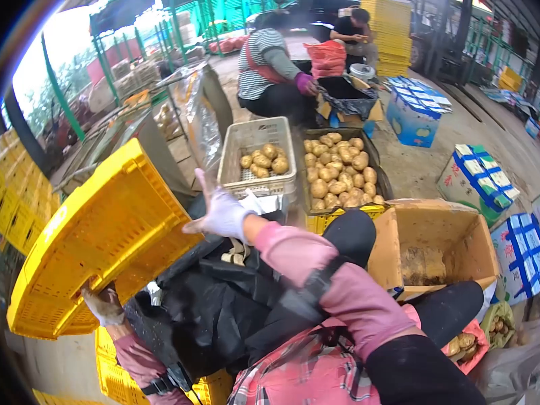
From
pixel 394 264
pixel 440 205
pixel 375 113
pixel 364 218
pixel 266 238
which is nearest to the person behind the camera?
pixel 266 238

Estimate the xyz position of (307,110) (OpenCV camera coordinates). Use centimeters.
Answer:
(23.7, -61.8, 127.6)

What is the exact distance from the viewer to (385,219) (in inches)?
24.36

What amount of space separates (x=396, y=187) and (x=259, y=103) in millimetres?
1014

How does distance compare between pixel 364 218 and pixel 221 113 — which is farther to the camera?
pixel 221 113

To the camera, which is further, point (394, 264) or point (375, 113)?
point (375, 113)

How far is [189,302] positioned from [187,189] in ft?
1.498

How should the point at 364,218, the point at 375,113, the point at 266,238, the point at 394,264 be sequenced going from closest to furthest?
the point at 266,238 < the point at 364,218 < the point at 394,264 < the point at 375,113

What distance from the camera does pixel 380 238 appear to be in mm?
613

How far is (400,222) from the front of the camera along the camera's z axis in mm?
680

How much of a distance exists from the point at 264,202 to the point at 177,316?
0.575m

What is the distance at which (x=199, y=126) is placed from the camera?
109.5cm

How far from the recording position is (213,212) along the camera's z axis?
357mm

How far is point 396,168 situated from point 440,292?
1008 millimetres

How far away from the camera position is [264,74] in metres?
1.158

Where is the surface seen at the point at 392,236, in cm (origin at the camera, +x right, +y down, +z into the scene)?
(38.0, 10.2, 55.8)

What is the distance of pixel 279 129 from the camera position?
4.009ft

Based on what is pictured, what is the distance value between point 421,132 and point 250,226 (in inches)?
58.99

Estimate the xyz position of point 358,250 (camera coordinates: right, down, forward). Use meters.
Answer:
(0.189, 0.102, 0.409)

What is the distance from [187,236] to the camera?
1.726 feet

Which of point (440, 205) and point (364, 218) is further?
point (440, 205)

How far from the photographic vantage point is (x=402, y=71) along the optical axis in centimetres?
234.2

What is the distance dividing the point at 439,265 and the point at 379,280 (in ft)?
1.826
